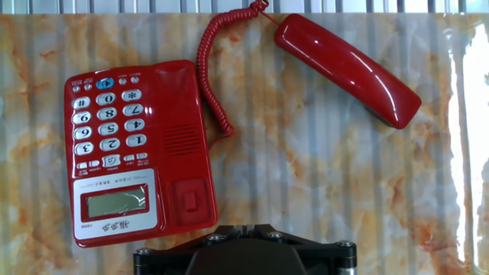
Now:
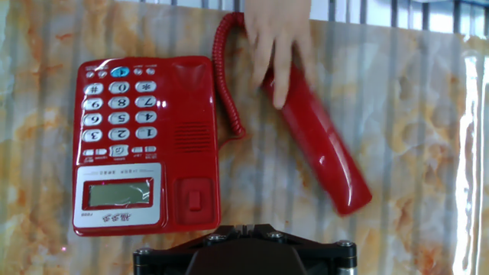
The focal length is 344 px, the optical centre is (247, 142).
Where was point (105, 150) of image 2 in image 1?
[98, 162]
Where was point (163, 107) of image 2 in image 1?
[150, 113]
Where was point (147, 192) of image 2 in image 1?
[142, 198]
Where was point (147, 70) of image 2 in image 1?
[132, 79]
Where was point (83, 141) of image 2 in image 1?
[76, 155]
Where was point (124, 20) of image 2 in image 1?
[104, 32]
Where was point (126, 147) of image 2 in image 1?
[118, 156]
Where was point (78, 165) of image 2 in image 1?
[73, 178]
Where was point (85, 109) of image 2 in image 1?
[75, 123]
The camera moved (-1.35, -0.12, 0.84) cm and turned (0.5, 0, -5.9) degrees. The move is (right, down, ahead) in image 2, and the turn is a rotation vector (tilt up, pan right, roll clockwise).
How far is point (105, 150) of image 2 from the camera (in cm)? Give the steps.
Same point in image 1: (98, 162)
Lens distortion: small
Without the rotation = (98, 162) rotated by (-0.5, 0, 5.9) degrees = (97, 150)
Disparity in x = 97 - 105 = -8 px, too small to triangulate
Depth ~ 38.9 cm
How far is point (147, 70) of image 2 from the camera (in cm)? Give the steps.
Same point in image 1: (132, 79)
Lens distortion: small
Without the rotation = (132, 79) rotated by (-0.5, 0, 5.9) degrees = (139, 71)
Disparity in x = 139 - 147 = -8 px, too small to triangulate
Depth ~ 41.0 cm
